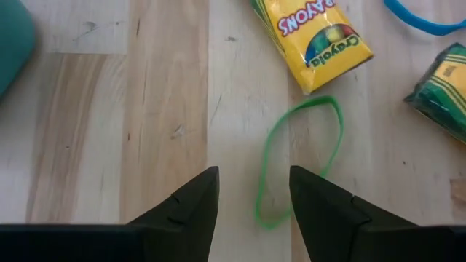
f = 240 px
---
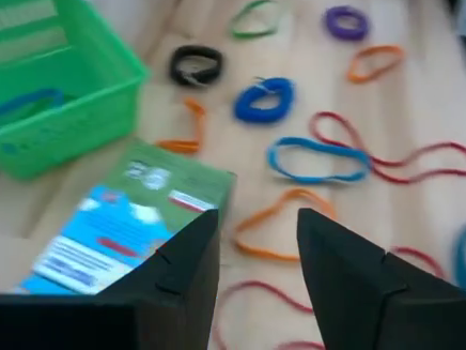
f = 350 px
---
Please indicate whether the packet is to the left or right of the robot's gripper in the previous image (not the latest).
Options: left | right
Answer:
right
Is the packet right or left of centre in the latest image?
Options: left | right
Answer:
left
